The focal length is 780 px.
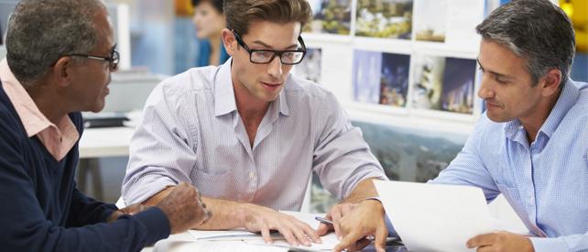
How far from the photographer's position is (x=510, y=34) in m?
1.79

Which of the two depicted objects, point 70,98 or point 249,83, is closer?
point 70,98

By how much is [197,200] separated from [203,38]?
11.3 feet

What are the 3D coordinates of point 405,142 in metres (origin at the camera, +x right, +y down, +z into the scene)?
(0.43, 0.06, 3.03)

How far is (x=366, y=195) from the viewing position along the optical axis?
208 cm

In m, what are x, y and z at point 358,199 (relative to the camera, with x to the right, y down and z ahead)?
(0.17, 0.19, 2.07)

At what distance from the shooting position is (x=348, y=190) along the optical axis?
221 cm

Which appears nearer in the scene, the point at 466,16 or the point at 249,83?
the point at 249,83

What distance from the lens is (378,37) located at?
299cm

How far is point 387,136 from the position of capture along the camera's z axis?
3068 mm

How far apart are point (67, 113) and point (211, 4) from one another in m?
3.39

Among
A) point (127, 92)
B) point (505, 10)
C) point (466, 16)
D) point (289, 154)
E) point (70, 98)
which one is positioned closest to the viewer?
point (70, 98)

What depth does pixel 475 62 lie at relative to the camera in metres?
2.74

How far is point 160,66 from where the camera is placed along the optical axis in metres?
9.26

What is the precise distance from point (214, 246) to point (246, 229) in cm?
15

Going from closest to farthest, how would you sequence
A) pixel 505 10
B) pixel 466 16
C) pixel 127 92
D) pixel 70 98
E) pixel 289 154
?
pixel 70 98 < pixel 505 10 < pixel 289 154 < pixel 466 16 < pixel 127 92

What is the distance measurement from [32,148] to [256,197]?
0.83 meters

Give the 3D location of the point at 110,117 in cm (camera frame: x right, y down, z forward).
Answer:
(-87, -4, 371)

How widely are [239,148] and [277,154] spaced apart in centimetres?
12

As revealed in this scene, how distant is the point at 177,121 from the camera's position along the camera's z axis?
6.77 feet

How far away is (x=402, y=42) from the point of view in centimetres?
291

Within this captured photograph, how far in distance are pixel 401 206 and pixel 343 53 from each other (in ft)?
5.09

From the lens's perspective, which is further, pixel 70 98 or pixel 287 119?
pixel 287 119
